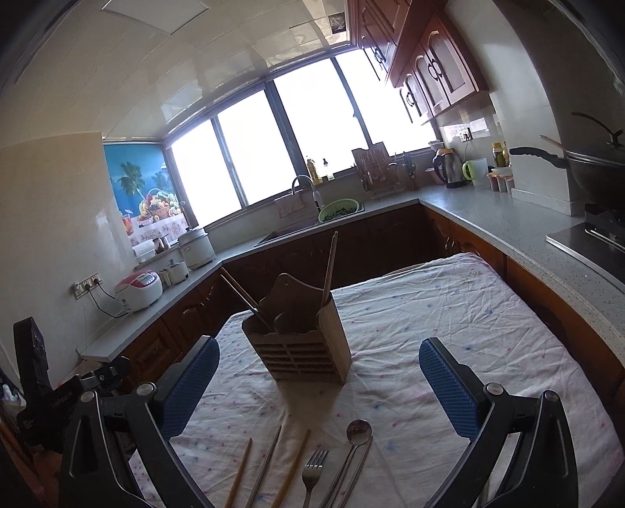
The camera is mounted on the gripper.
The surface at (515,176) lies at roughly 0.68 metres from the camera.
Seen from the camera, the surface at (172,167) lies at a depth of 2.20 metres.
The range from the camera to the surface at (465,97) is 0.71 metres.
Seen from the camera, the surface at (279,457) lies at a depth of 0.26 metres.
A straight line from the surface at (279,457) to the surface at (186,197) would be 2.75 metres long.
